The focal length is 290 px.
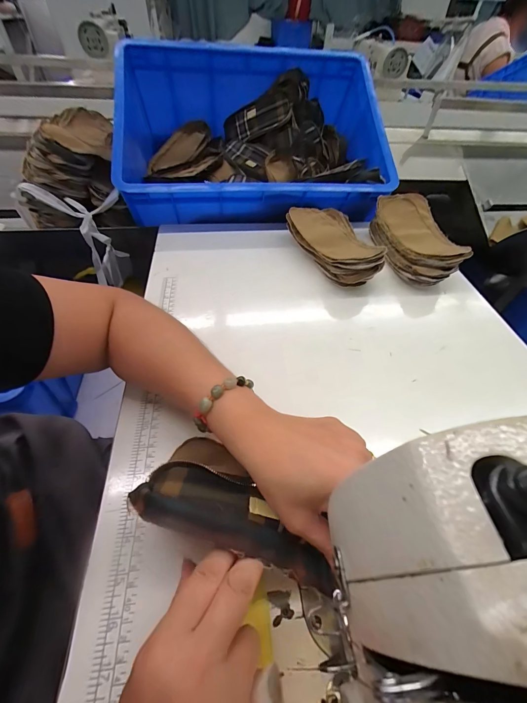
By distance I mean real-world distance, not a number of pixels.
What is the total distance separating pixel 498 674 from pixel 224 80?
0.885m

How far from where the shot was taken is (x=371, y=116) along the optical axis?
565 millimetres

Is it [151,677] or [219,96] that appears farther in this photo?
[219,96]

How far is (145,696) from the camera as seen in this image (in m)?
0.139

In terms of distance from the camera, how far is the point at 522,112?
0.914 m

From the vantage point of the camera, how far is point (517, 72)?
3.844ft

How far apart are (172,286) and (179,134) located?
48.3cm

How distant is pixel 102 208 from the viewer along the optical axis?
54.6 cm

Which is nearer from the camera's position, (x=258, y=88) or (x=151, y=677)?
(x=151, y=677)

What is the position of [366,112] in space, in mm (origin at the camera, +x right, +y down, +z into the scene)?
(212, -490, 593)

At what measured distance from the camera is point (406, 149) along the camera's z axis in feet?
2.860

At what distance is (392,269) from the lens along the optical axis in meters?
0.495

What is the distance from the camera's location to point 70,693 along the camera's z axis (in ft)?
0.629

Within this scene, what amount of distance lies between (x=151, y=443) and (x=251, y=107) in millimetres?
760

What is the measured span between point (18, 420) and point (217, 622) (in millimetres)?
384

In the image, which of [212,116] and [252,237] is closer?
[252,237]

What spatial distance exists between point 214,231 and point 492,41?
2.112 m

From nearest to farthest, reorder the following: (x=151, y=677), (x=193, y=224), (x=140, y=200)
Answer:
(x=151, y=677) → (x=140, y=200) → (x=193, y=224)

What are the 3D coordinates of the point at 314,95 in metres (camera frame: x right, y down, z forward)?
(0.123, -0.622, 0.702)

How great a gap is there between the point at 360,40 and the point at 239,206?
184.5 cm

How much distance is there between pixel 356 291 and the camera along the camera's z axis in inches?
18.38

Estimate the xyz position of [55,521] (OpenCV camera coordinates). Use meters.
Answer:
(-0.241, 0.196, 0.334)

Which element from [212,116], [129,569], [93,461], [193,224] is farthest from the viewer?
[212,116]
